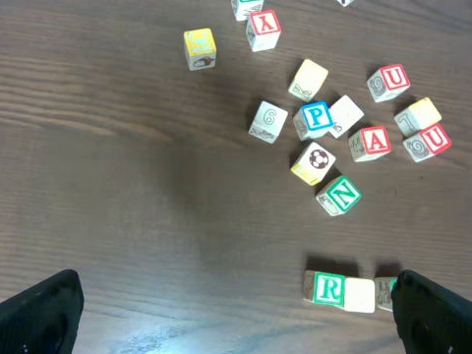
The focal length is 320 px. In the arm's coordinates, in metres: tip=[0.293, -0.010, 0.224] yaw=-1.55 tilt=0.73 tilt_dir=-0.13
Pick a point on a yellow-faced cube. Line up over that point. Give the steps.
Yellow-faced cube: at (200, 47)
Going straight down, the gripper lands at: (200, 271)
Error right in the picture: about -0.011 m
Error up in the picture: about 0.229 m
Picture right, in the arm's axes = (cos(yaw), sin(yaw)) = (cos(-1.55), sin(-1.55)) = (0.021, -1.000)
Picture up, in the arm's axes = (-sin(yaw), cos(yaw)) = (1.000, 0.021)
Move = error right * picture right + error up * picture up = -0.011 * (0.021, -1.000) + 0.229 * (1.000, 0.021) = (0.229, 0.016) m
Goal = tip + move = (0.293, -0.010) + (0.229, 0.016) = (0.522, 0.006) m
Distance to move = sqrt(0.229^2 + 0.016^2) = 0.230 m
Lined up to begin with (within 0.02 m)? 0.230 >= 0.02, so no
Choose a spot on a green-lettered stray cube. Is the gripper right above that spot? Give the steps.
Green-lettered stray cube: at (340, 195)
Going straight down, the gripper lands at: (200, 271)
Error right in the picture: about 0.136 m
Error up in the picture: about 0.075 m
Picture right, in the arm's axes = (cos(yaw), sin(yaw)) = (cos(-1.55), sin(-1.55)) = (0.021, -1.000)
Picture up, in the arm's axes = (-sin(yaw), cos(yaw)) = (1.000, 0.021)
Move = error right * picture right + error up * picture up = 0.136 * (0.021, -1.000) + 0.075 * (1.000, 0.021) = (0.078, -0.134) m
Goal = tip + move = (0.293, -0.010) + (0.078, -0.134) = (0.371, -0.144) m
Distance to move = sqrt(0.078^2 + (-0.134)^2) = 0.155 m
Lined up (within 0.02 m)? 0.155 >= 0.02, so no
